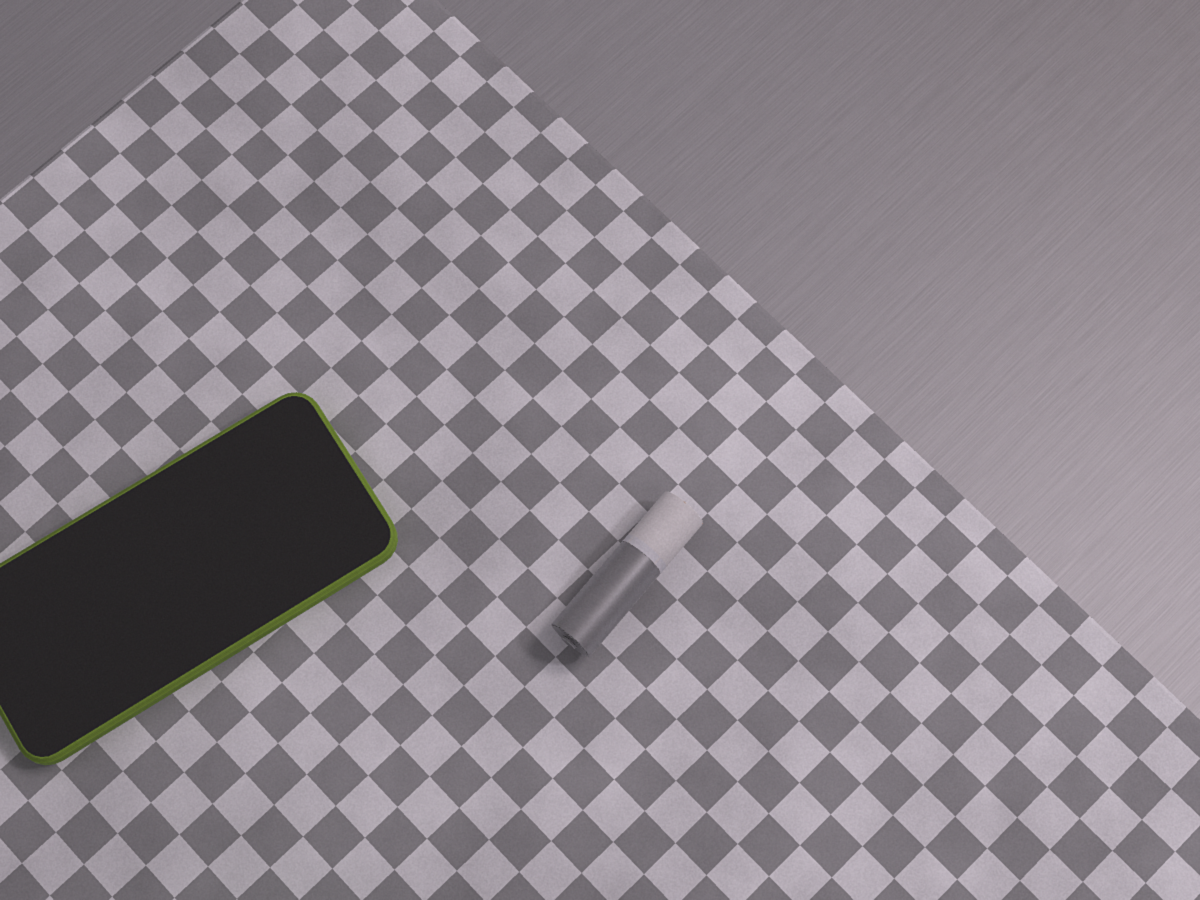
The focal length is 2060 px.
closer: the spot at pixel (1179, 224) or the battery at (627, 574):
The battery at (627, 574)
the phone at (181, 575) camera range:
29.6 inches
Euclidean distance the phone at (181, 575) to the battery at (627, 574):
6.4 inches
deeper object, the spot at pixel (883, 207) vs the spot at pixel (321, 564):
The spot at pixel (883, 207)
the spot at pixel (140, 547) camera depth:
29.7 inches
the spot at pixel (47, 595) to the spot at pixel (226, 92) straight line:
8.4 inches
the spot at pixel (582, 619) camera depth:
28.9 inches
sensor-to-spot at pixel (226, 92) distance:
32.2 inches
